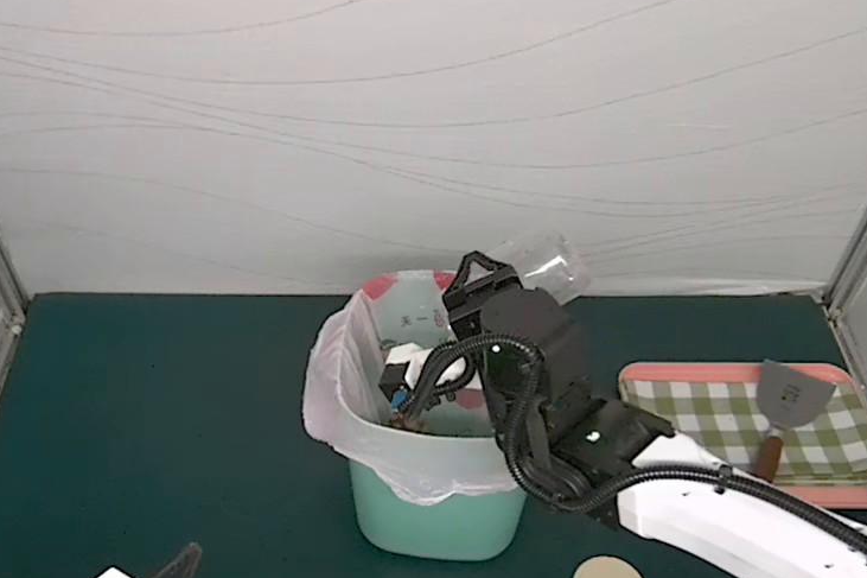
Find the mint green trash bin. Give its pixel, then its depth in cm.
(484, 523), 93.3 cm
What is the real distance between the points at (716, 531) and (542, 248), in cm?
30.8
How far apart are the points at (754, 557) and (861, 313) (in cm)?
87.5
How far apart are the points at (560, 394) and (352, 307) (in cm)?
32.1
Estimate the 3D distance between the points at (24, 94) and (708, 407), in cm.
91.8
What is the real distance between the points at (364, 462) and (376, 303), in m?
0.174
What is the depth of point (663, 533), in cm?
57.1
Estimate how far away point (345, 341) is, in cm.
84.7
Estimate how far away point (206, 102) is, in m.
1.050
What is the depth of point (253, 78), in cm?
101.2
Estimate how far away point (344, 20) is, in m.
0.949
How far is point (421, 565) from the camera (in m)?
0.967
